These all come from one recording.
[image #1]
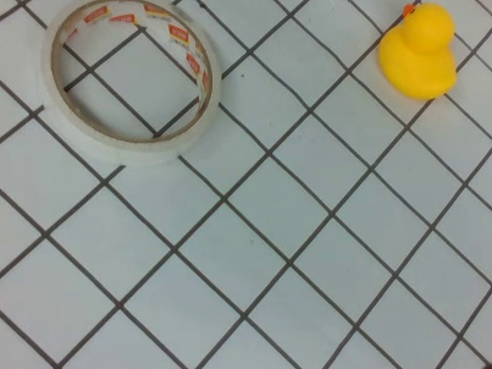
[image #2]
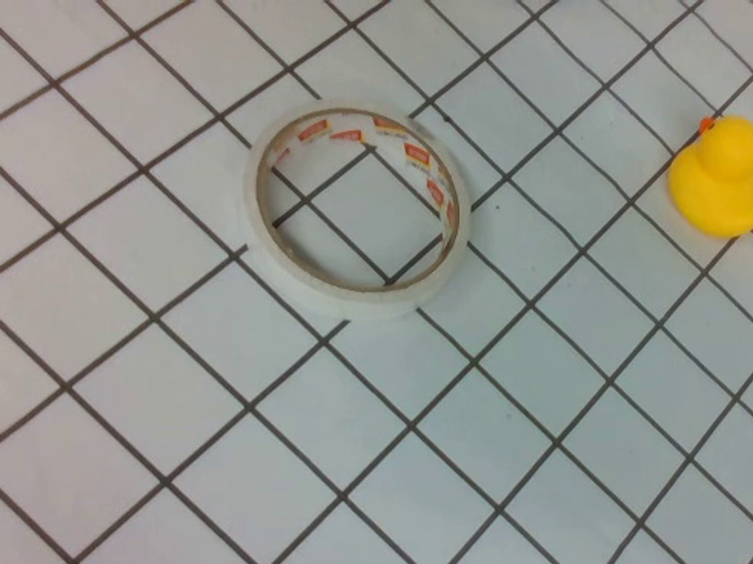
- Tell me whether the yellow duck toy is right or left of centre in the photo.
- right
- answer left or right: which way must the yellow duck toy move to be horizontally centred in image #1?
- left
